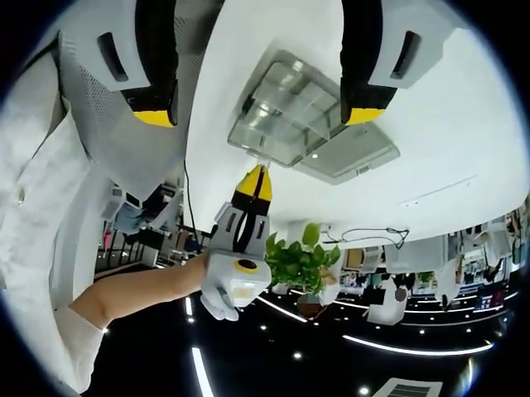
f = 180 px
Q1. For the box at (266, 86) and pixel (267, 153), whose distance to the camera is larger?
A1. Pixel (267, 153)

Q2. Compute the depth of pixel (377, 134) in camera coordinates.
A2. 7.5 inches

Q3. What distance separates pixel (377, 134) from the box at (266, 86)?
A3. 6.5 inches

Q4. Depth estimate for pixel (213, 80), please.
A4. 7.8 inches

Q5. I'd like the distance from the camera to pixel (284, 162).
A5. 11.4 inches

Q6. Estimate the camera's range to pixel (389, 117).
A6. 7.1 inches

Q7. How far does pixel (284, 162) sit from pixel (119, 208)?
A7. 92.2 inches

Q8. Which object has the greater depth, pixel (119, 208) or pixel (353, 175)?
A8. Pixel (119, 208)

